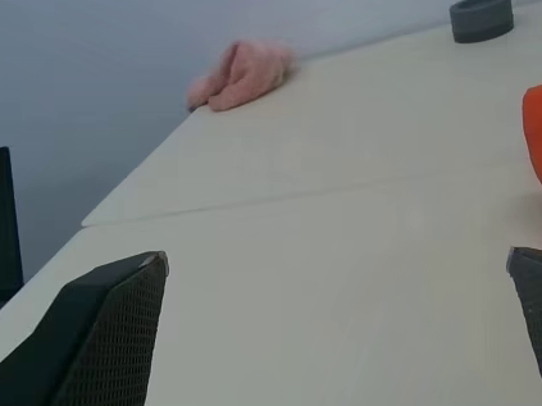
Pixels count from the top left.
[request] From the image, estimate how long the fabric at <254, 68> really is.
[A] 15.4 cm
[B] 32.4 cm
[C] 68.5 cm
[reply] A
[request] Tell me the distance between the camera and the fabric at <254, 68>.
[A] 62.5 cm
[B] 39.5 cm
[reply] A
